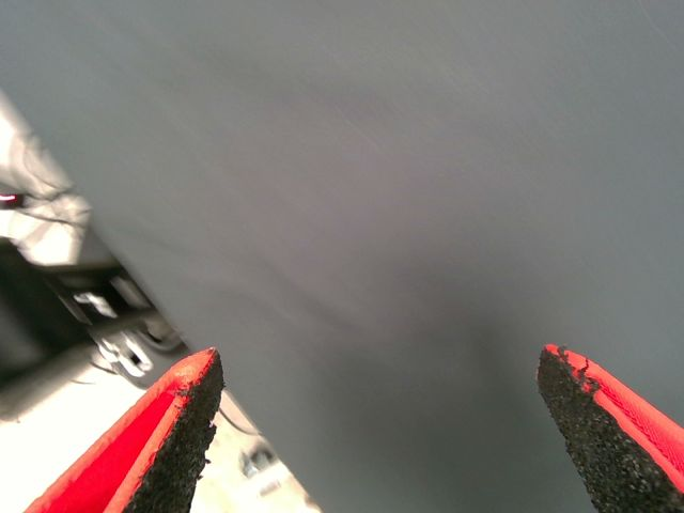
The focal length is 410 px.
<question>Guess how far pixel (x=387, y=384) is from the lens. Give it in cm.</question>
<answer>19.4 centimetres</answer>
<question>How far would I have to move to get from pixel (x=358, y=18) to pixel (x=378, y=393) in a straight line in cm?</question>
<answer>16.4 centimetres</answer>
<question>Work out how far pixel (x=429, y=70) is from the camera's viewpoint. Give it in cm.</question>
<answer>16.3 centimetres</answer>
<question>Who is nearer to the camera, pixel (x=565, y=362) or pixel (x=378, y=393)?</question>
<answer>Pixel (x=565, y=362)</answer>
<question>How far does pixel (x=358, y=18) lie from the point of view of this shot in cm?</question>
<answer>16.4 centimetres</answer>
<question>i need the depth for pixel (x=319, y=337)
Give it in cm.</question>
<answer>19.7 centimetres</answer>
